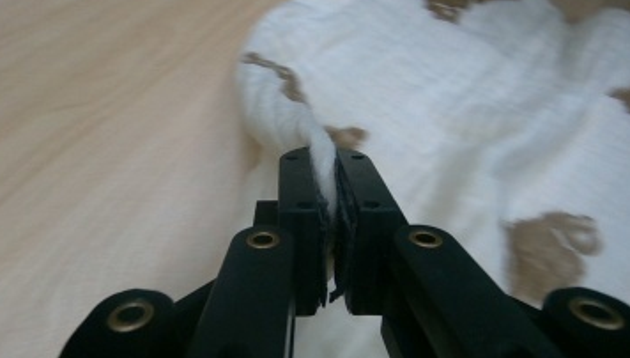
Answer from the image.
**Question:** Estimate the camera's range to the cloth at (487, 123). Use a full sentence.
**Answer:** The distance from the camera to the cloth at (487, 123) is 20.6cm.

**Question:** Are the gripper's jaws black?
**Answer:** Yes, they are black.

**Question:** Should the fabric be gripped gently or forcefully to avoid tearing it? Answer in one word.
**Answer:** Gently

**Question:** Say how far the surface at (395, 188) is from the surface at (611, 105). Use a full sentence.
**Answer:** The straight-line distance between the surface at (395, 188) and the surface at (611, 105) is 14.5cm.

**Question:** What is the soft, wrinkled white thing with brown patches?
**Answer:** It is a piece of cloth.

**Question:** What distance is the surface at (170, 41) from the camera at? Use a full sentence.
**Answer:** The distance from the camera to the surface at (170, 41) is 20.6cm.

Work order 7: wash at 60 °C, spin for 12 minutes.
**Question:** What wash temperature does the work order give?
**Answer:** The work order gives a wash temperature of 60 °C.

**Question:** From where this photo was taken, how far away is the surface at (611, 105)? Use a full sentence.
**Answer:** From the viewpoint of this photo, the surface at (611, 105) is 22.5cm away.

